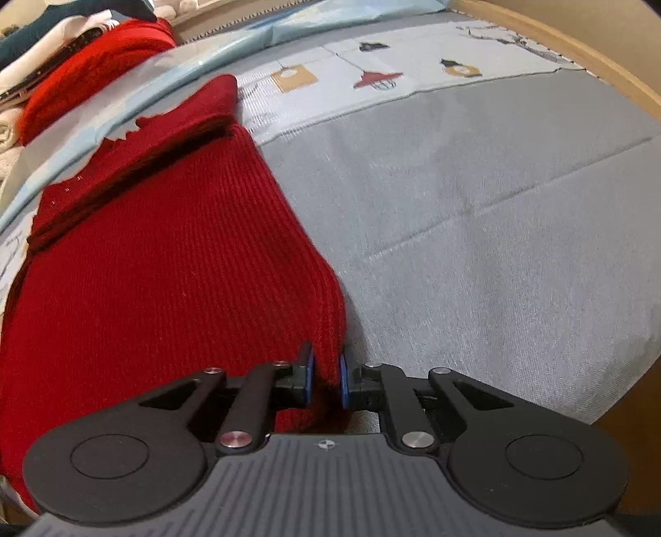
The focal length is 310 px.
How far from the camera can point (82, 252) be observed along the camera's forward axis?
0.29 metres

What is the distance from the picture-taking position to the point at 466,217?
0.22 meters

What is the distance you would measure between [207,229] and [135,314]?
0.319 feet

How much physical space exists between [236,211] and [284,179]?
2.34 inches

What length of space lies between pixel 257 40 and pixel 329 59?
26.3 centimetres

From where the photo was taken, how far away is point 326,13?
0.58 m

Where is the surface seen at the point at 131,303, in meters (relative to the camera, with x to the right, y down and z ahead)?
(-0.172, 0.022, 0.230)

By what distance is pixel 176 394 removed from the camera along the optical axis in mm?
78

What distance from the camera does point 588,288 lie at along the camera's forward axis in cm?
16.5

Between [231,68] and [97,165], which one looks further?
[231,68]

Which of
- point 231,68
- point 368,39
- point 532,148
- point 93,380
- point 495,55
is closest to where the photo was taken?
point 93,380

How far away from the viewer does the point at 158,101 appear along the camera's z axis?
559 mm

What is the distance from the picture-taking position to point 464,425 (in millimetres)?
61

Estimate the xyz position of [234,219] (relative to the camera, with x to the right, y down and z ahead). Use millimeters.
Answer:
(-81, -50, 253)

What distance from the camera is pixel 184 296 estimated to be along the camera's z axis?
217 mm

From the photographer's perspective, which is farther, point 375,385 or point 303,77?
point 303,77

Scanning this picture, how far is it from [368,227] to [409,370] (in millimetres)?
112

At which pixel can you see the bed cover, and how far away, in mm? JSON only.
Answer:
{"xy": [496, 231], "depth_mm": 206}

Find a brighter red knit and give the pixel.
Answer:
[95,70]
